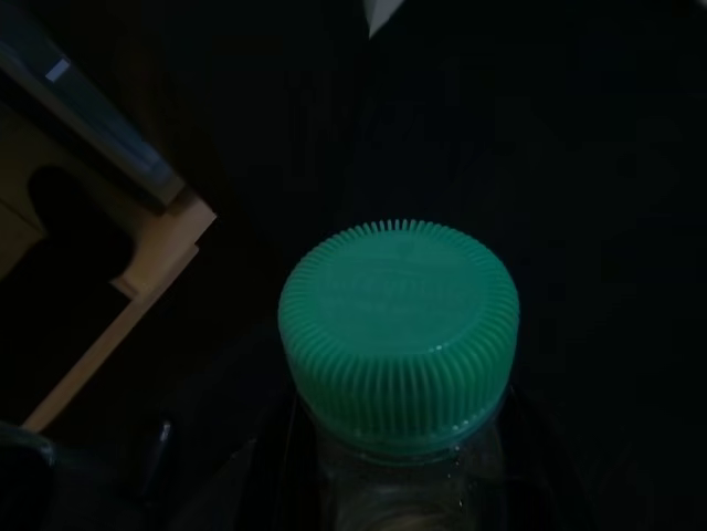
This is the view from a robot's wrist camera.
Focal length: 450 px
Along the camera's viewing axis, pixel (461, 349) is 6.1 cm out.
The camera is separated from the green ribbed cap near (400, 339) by 6.2 cm.
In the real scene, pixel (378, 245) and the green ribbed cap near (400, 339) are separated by 1.9 cm, point to point.
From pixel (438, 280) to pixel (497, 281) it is 1.0 cm.
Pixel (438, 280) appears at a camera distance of 6.9 cm.
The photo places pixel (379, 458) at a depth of 6.6 cm.
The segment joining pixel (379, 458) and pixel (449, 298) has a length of 2.6 cm.
